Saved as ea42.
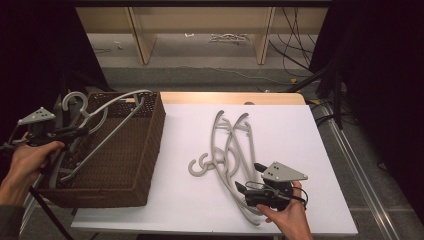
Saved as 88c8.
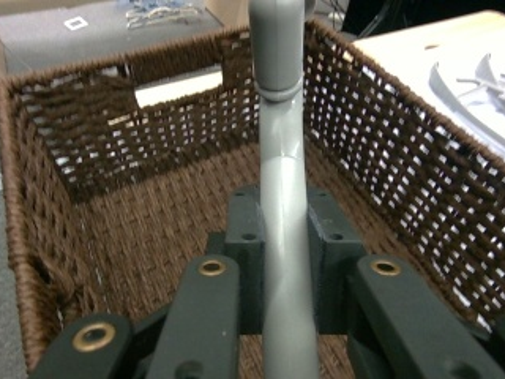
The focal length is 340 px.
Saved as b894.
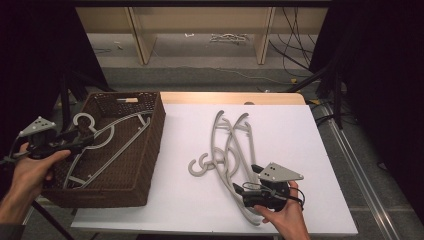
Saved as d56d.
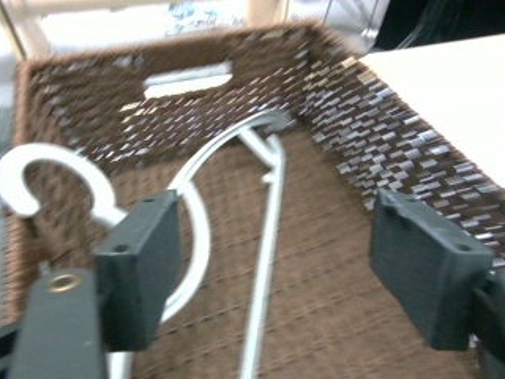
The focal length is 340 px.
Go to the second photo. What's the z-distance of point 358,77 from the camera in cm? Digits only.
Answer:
28
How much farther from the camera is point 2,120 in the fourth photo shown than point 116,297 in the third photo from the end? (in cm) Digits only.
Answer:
110
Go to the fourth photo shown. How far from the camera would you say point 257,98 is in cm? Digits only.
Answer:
36
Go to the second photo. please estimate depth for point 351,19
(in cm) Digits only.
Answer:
152
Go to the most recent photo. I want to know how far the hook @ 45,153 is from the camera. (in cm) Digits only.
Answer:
20
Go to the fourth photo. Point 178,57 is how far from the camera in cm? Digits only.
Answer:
29
